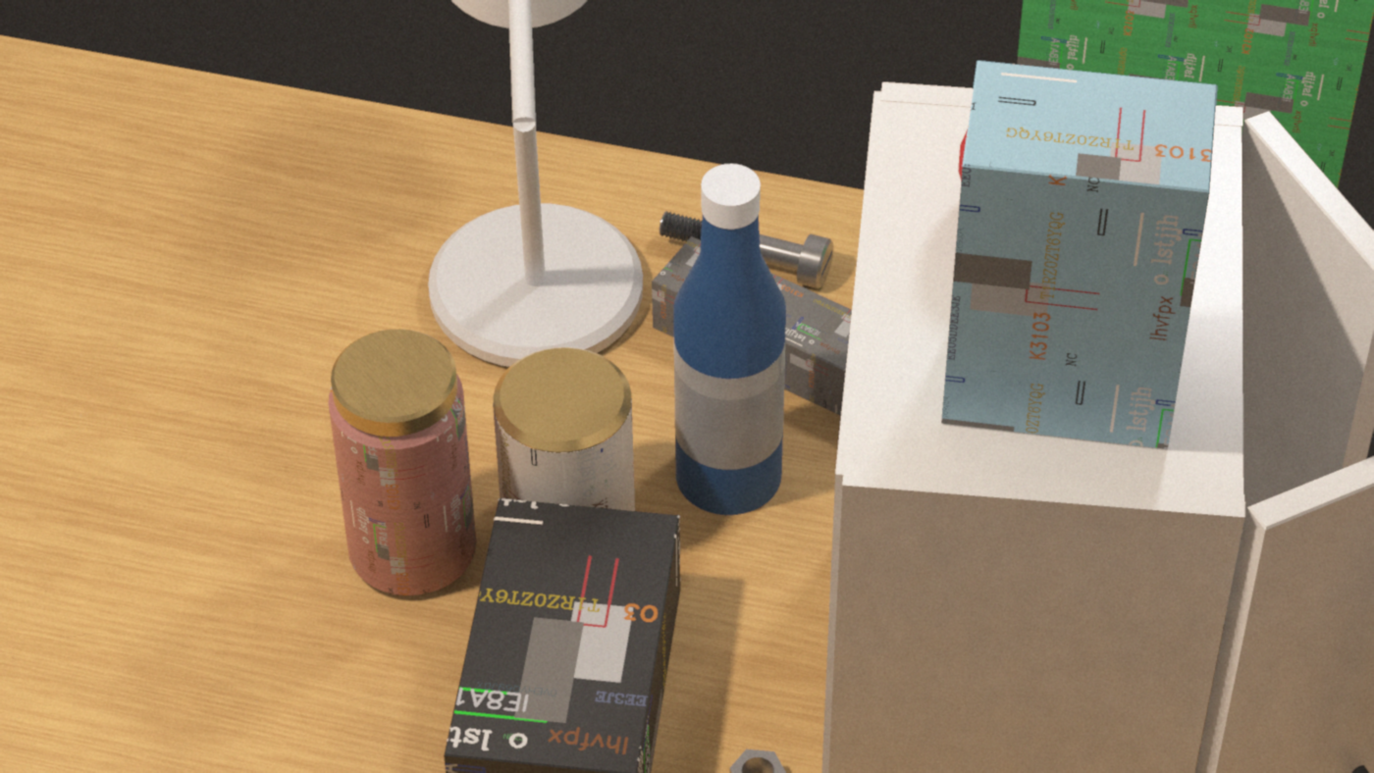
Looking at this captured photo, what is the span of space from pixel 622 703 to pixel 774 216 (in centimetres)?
42.4

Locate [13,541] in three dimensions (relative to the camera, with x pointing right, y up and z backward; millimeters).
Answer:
(-374, -86, -1801)

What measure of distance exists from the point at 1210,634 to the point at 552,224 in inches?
24.44

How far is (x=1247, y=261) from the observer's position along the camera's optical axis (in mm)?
1586

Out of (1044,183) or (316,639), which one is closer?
(1044,183)

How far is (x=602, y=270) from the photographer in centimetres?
191.1

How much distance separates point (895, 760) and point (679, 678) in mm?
223

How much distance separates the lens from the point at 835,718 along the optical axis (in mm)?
1520

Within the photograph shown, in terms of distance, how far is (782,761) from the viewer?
5.581ft

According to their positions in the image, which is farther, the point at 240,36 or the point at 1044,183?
the point at 240,36

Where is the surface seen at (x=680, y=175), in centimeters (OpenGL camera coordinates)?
(-0.4, 13.0, -198.8)

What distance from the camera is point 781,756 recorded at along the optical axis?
1703 mm

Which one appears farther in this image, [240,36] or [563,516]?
[240,36]

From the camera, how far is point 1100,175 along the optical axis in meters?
1.291

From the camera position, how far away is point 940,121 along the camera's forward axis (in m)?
1.540

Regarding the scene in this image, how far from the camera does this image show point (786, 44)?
3.184 meters

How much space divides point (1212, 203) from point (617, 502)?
406 millimetres
